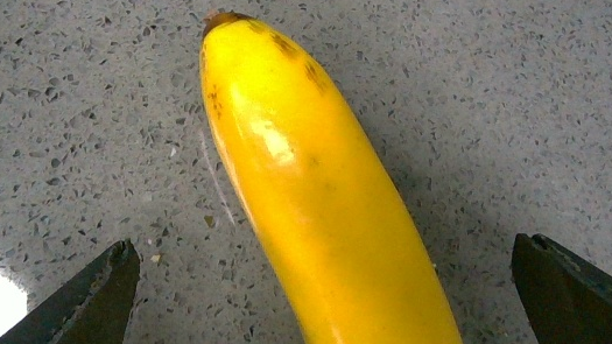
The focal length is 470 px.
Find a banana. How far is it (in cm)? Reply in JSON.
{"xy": [331, 220], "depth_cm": 10.4}
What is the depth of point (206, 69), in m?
0.116
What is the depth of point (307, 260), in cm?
10.5
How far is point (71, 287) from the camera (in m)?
0.082
